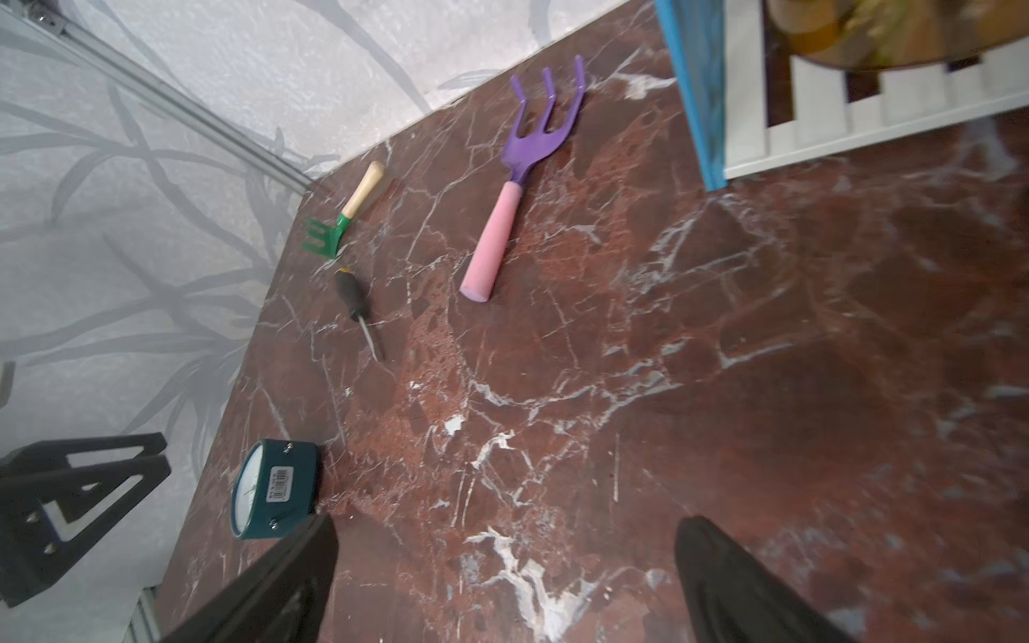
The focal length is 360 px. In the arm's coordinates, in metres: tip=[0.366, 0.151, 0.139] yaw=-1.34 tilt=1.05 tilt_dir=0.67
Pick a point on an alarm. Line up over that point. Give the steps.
Alarm: pixel (276, 489)
Where the gripper would land: (653, 519)
Error right in the image ≈ -0.339 m
Error up in the image ≈ 0.017 m
Image right, in the arm's axes = (cos(yaw), sin(yaw)) = (cos(-1.34), sin(-1.34)) = (0.229, -0.973)
Image up, in the arm's axes = (-sin(yaw), cos(yaw)) = (0.973, 0.229)
Move = error right × image right + error up × image up = -0.339 × (0.229, -0.973) + 0.017 × (0.973, 0.229) = (-0.061, 0.334) m
New position = tip + move = (0.366, 0.151) + (-0.061, 0.334) = (0.305, 0.485) m
Length of the move = √((-0.061)² + 0.334²) = 0.340 m
Lined up to begin with (within 0.02 m)? 0.340 ≥ 0.02, so no
